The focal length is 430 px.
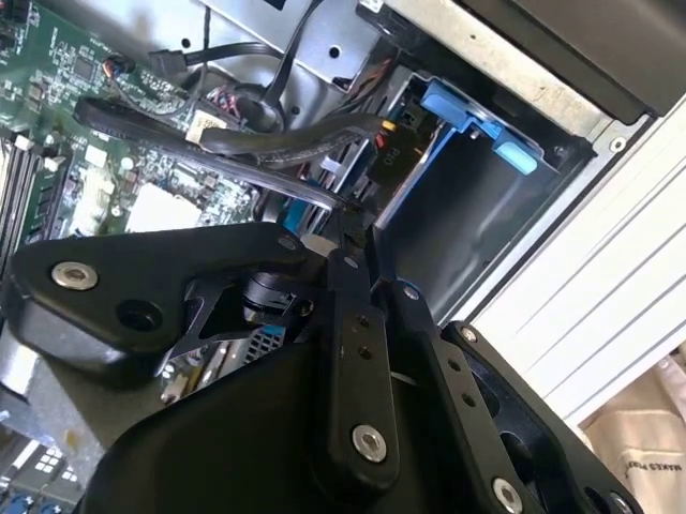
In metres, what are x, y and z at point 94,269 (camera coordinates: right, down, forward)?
(-0.042, 0.002, 0.072)

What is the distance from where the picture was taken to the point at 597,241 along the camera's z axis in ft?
1.114

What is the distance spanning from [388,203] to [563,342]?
0.300 meters

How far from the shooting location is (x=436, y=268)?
21.8cm

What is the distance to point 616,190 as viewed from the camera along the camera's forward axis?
31.9cm

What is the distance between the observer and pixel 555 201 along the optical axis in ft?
0.499

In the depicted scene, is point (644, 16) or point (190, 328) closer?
point (190, 328)

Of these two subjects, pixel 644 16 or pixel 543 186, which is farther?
pixel 543 186

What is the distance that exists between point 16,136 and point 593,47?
12.92 inches

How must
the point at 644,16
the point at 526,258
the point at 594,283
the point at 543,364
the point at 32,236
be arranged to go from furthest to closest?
the point at 543,364
the point at 594,283
the point at 32,236
the point at 526,258
the point at 644,16

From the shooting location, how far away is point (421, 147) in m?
0.162

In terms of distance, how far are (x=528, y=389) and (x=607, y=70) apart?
10.0cm

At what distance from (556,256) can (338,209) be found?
0.267 metres

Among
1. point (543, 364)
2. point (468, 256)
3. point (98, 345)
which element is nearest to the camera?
point (98, 345)

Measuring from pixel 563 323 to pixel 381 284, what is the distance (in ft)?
1.042

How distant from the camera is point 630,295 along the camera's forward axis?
0.361 m

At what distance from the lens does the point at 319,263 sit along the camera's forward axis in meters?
0.118

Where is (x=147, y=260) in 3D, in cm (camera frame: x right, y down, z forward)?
(-3.7, 0.1, 8.0)

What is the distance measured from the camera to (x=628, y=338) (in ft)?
1.259

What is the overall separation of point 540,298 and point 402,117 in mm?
272

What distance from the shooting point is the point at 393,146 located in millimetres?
151

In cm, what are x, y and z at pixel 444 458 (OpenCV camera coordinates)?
(1.7, 3.5, 7.2)
